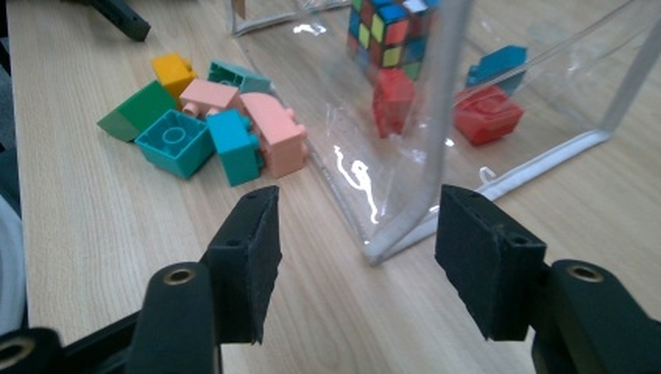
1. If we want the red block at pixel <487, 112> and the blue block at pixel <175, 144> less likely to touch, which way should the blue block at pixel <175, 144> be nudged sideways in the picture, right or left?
Left
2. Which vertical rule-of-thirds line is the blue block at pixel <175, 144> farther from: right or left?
Right
